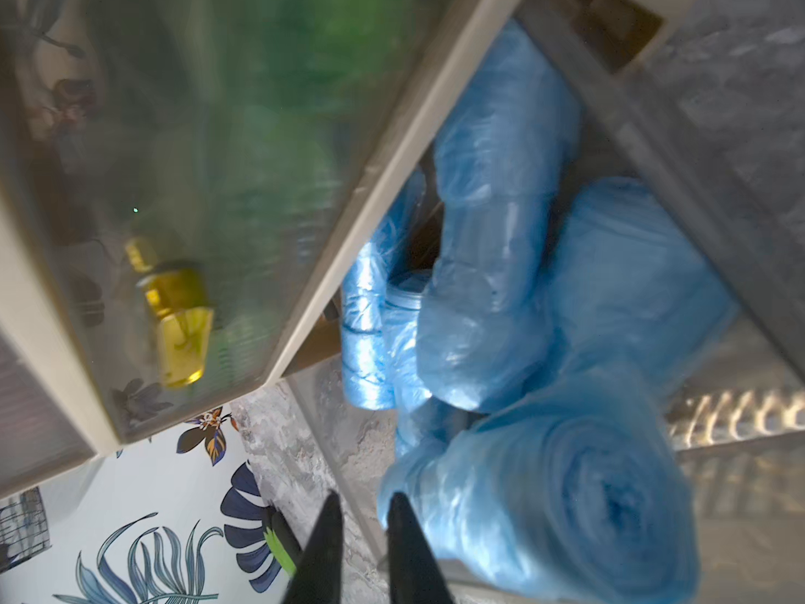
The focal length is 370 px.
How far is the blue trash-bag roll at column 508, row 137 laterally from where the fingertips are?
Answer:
0.04m right.
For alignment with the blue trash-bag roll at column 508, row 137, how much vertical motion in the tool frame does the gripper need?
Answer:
Move 0.08m up.
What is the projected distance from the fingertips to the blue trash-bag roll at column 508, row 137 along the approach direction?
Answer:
That'd be 0.04m.
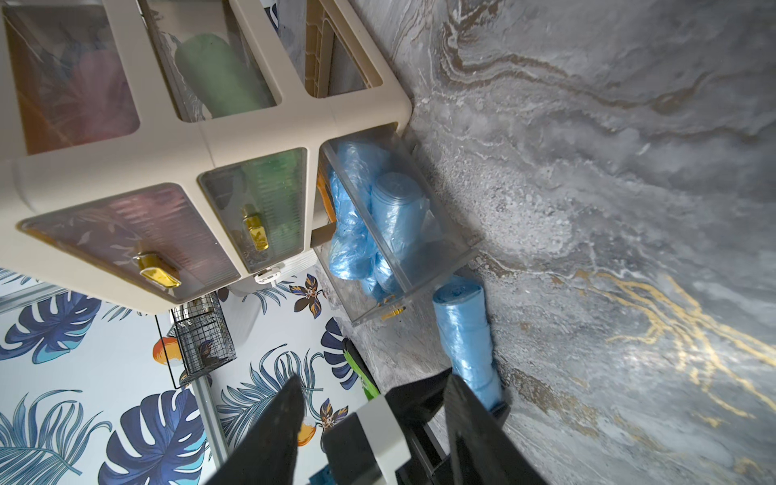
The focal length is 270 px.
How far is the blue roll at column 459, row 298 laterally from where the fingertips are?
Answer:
0.06m right.
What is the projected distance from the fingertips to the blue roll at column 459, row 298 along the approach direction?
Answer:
That'd be 0.10m.
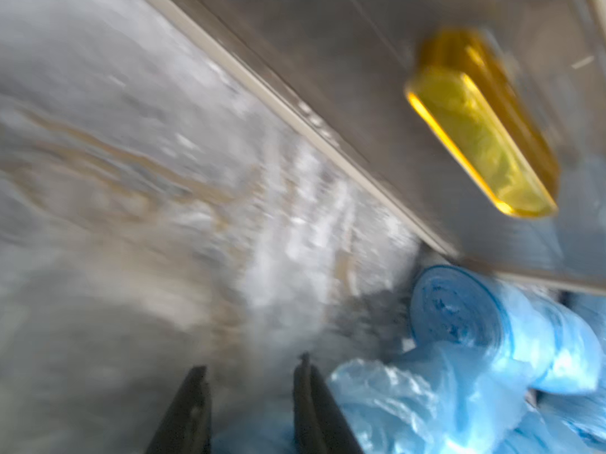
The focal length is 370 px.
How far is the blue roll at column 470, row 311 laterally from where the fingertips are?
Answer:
0.08m right.
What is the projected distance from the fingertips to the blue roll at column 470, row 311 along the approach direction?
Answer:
That'd be 0.04m.
